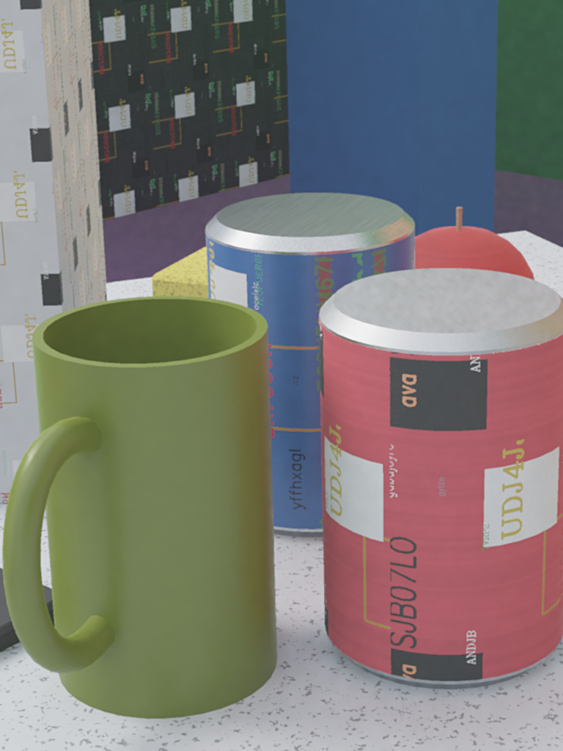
Measured from the camera, the can @ (443, 475) is 45.9 cm away.
Going straight from the spot at (313, 366) to the can @ (443, 475) covers 11.3 cm.
The camera is separated from the spot at (17, 588) by 42.9 cm.
Looking at the spot at (508, 248) and the mug @ (148, 507), what sits nearer the lens is the mug @ (148, 507).
The distance between the lens and the spot at (252, 650) is 48.2 cm.
Of the spot at (313, 366) and the spot at (149, 595), the camera is farther from the spot at (313, 366).
The straight-line distance between the spot at (401, 479) and the mug @ (148, 507) is 7.1 cm.
For the spot at (271, 239) versus the spot at (401, 479), closer to the camera is the spot at (401, 479).
